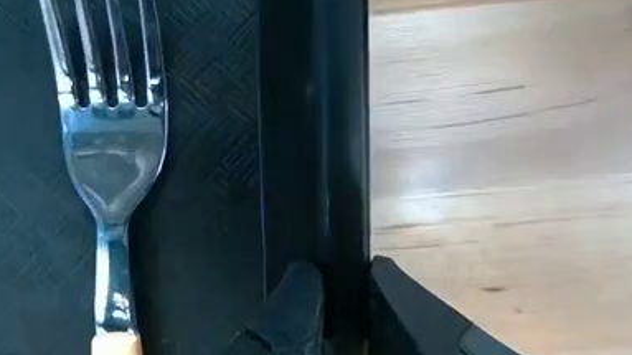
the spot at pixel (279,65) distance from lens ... 117 millimeters.
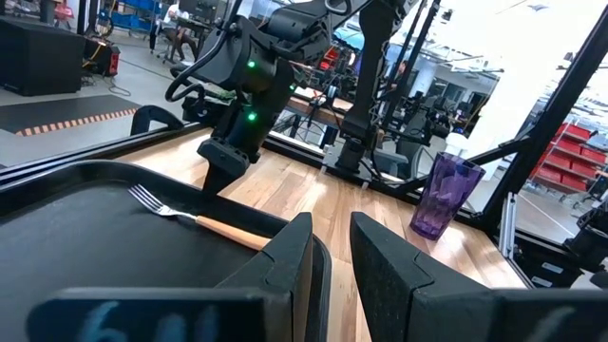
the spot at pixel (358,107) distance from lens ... 679 millimeters.
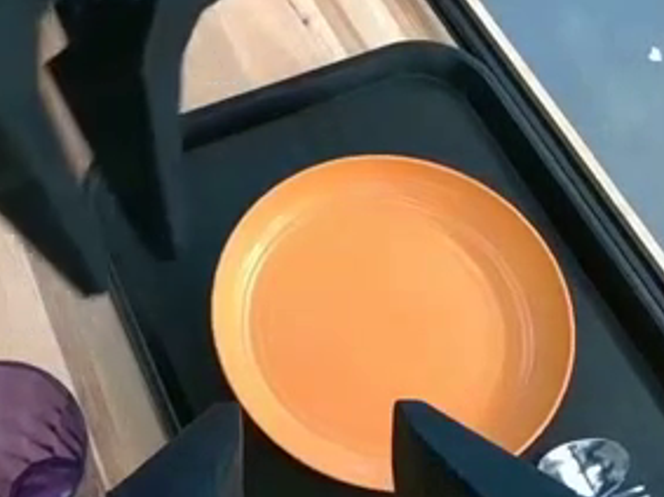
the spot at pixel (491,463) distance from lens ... 84 millimeters.
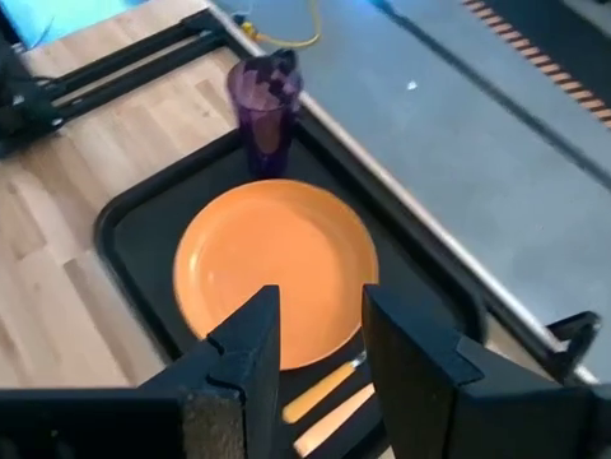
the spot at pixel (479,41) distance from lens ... 2138 millimeters.
